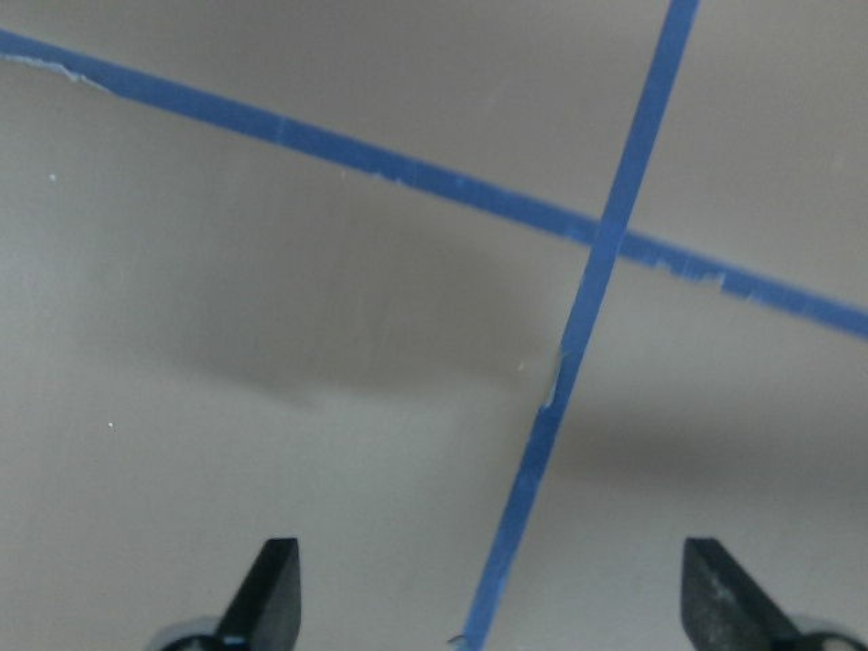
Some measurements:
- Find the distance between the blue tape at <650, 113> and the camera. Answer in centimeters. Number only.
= 22.2
